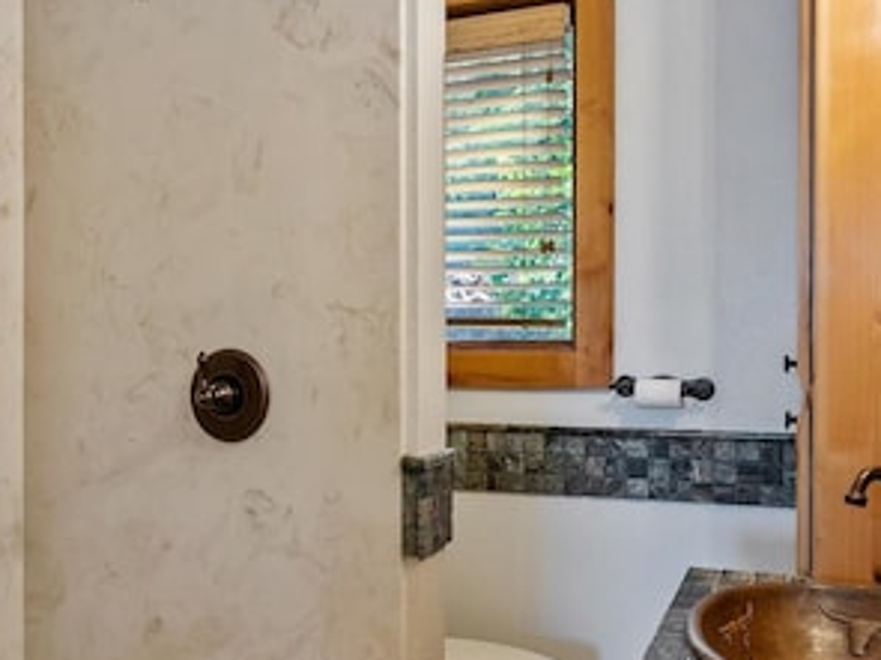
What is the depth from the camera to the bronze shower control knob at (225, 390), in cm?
158.1
